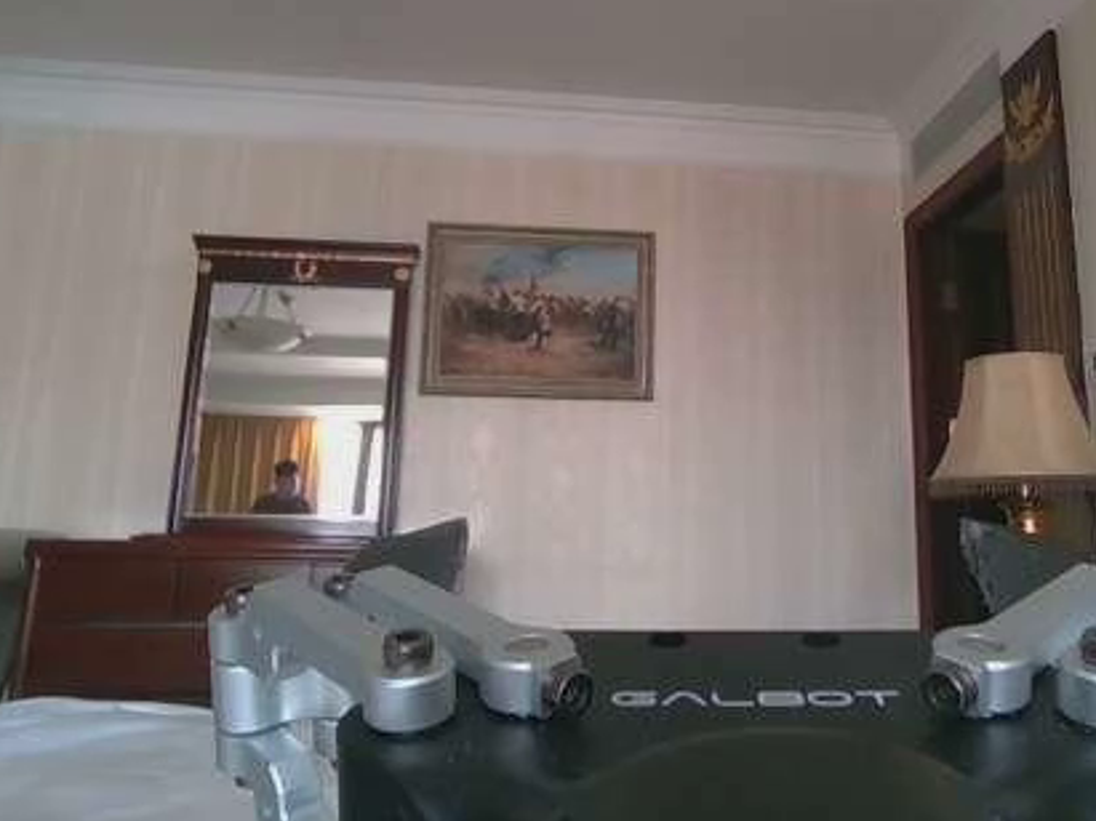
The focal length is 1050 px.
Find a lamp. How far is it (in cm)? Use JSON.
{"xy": [1020, 441], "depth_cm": 231.8}
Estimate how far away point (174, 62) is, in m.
3.515
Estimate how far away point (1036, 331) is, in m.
2.806
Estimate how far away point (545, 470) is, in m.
3.486
